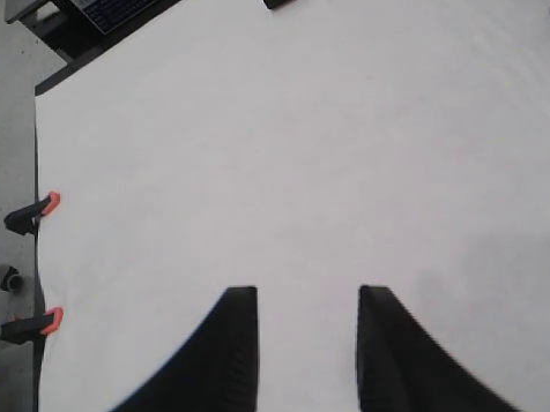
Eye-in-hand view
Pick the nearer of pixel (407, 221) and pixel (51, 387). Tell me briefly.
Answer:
Going with pixel (407, 221).
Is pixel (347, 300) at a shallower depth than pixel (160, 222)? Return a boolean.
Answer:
true
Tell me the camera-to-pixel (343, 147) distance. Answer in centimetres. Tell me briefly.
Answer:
It's roughly 40.1 centimeters from the lens.
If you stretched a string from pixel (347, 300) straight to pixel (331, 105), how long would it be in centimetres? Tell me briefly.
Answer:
It's about 15.7 centimeters.
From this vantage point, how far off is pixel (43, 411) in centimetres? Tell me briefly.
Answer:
41.9 centimeters, roughly.
